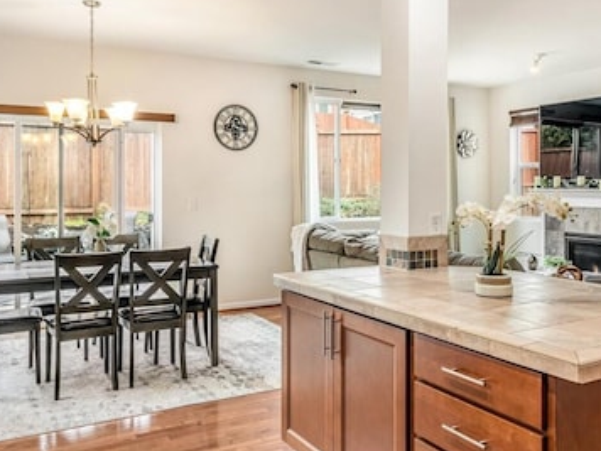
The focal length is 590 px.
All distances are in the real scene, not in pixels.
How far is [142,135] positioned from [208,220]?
44.2 inches

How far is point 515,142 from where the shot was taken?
7.96m

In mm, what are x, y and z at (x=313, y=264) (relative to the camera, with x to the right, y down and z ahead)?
(141, 404, 6251)

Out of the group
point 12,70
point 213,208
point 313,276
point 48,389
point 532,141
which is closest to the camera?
point 313,276

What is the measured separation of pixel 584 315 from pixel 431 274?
100cm

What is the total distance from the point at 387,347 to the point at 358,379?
236mm

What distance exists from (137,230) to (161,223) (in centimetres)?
25

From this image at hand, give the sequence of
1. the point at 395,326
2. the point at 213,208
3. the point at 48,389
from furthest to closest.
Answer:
1. the point at 213,208
2. the point at 48,389
3. the point at 395,326

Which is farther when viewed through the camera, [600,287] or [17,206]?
[17,206]

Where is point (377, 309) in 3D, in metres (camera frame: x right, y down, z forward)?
(0.28, 0.30, 2.13)

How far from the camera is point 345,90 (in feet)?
23.5

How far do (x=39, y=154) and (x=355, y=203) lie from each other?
3.58 metres

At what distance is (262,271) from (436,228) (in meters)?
3.92

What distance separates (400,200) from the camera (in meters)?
3.04

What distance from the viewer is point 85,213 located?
5964 millimetres

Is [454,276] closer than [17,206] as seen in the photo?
Yes

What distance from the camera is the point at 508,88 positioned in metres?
8.02

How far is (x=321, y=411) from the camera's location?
2528 millimetres

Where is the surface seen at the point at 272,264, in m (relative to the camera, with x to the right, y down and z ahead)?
(-0.31, 0.44, 6.87)

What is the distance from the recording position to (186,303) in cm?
431

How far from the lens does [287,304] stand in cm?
277

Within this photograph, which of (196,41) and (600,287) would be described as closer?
(600,287)

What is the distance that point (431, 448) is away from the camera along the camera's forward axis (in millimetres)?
1936
